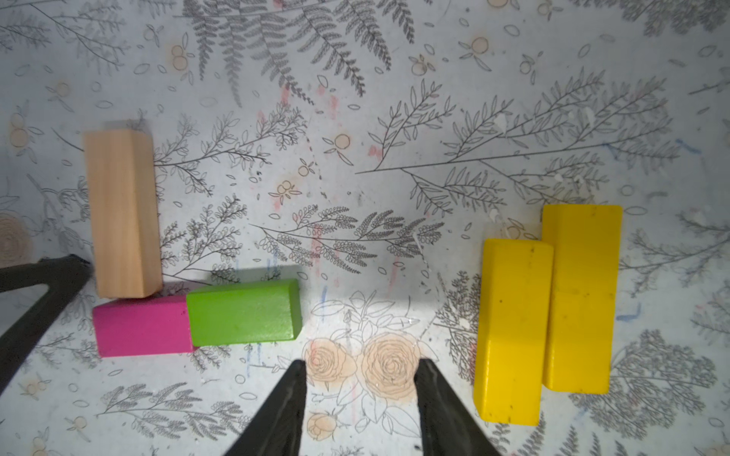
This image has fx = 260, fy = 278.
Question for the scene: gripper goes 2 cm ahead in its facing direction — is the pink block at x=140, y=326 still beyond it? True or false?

True.

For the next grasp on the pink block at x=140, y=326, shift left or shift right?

Pretty sure it's left.

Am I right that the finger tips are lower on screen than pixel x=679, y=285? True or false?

True.

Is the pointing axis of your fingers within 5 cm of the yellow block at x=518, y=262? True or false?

False.

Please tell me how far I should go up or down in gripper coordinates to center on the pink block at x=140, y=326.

It's 2.6 cm down in the gripper's frame.

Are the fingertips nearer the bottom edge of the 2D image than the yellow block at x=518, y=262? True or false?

True.

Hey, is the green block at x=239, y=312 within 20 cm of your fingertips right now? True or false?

True.

